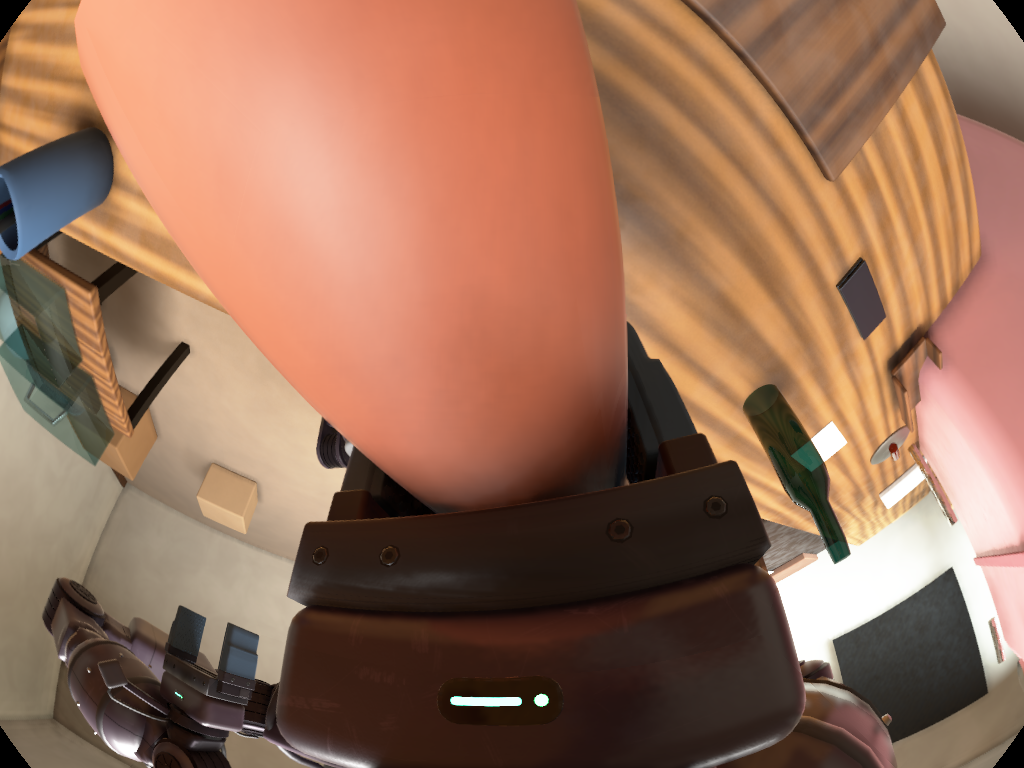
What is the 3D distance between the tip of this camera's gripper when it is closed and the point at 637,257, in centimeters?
22.6

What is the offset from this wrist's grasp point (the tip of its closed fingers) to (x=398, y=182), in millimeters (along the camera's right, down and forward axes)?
(-11, -18, -103)

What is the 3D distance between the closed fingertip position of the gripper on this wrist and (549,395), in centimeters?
8.0

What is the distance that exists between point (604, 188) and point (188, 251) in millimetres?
55

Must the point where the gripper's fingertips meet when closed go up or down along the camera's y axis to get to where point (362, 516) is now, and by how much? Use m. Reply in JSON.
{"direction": "down", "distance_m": 0.031}

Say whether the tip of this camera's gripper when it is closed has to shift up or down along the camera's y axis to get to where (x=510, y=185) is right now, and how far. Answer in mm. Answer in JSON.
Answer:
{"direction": "up", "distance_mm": 20}

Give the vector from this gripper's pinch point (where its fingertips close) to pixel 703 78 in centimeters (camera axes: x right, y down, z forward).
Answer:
(14.5, -23.3, 5.6)

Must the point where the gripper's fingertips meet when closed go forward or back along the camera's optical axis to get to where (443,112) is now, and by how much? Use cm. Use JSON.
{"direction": "back", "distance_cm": 10.6}

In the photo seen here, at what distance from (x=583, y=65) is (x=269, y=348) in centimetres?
5.4

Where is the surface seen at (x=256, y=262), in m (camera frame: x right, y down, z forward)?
(-0.026, -0.012, 0.030)

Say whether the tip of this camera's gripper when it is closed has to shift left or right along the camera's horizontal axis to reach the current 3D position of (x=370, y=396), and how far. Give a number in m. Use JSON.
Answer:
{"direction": "left", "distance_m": 0.019}

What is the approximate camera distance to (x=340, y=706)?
4.1 centimetres

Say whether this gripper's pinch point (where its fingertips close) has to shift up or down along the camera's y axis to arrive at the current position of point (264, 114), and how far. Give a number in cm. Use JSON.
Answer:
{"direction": "up", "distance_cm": 2.3}

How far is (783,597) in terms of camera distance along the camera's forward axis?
1891 millimetres

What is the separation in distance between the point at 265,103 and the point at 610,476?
8.9cm

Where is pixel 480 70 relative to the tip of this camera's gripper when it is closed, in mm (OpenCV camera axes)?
(-4, -28, -107)

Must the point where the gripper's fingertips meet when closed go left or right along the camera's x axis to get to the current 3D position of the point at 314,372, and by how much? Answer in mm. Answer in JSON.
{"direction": "left", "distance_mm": 27}

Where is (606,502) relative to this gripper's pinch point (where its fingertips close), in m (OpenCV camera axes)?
(0.016, 0.021, -0.069)

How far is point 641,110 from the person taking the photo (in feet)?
0.70

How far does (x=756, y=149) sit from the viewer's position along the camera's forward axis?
0.22 metres
